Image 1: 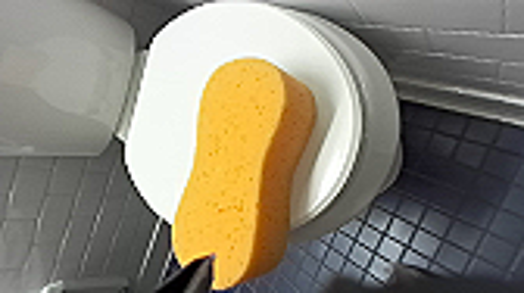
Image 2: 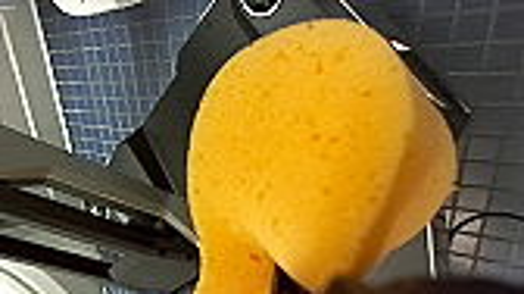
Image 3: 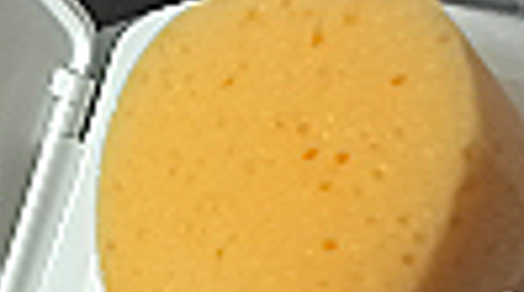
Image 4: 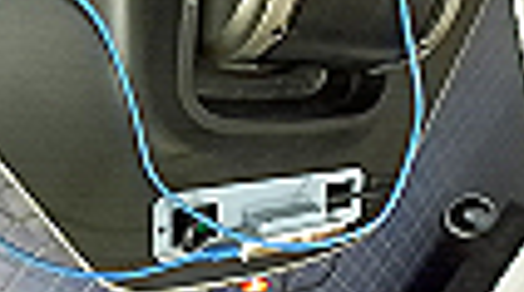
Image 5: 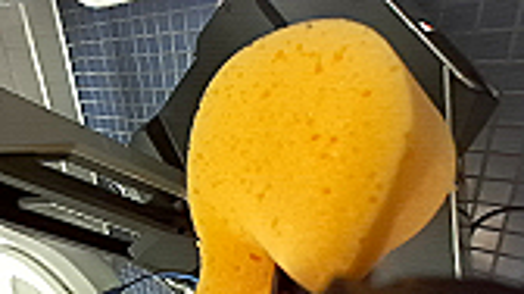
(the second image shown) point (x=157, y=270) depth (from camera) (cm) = 31.1
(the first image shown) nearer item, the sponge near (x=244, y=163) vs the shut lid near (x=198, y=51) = sponge
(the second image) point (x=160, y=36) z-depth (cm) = 75.2
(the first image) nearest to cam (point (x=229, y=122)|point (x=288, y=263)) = point (x=229, y=122)
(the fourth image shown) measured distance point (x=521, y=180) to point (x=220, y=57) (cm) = 155.8
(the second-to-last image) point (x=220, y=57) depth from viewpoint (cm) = 27.8
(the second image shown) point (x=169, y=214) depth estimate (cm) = 29.6
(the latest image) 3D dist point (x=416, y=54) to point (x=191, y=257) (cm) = 31.8
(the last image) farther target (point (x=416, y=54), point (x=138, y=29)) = point (x=138, y=29)
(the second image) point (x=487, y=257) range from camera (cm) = 53.5
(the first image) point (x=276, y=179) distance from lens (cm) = 26.8
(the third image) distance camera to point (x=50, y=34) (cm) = 29.2
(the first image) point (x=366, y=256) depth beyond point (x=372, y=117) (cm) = 38.4
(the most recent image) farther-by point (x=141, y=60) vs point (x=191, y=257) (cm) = 54.3
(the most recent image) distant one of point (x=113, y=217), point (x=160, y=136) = point (x=160, y=136)
